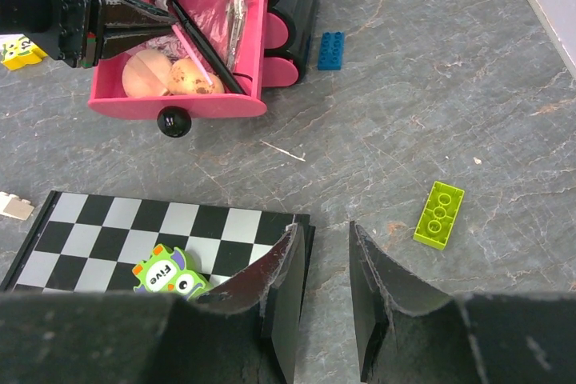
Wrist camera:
Operator: For the quickest grab of the pink pencil @ (177, 28), should the gripper parked at the left or right edge of the picture be used?
Robot: left
Operator: Which direction, left or right, would you tug the pink pencil @ (177, 28) to get it farther from the middle of the image?
Robot: left
Operator: Which side, left or right, should the arm veer to deliberately nudge the chequered board @ (97, 234)?
Robot: left
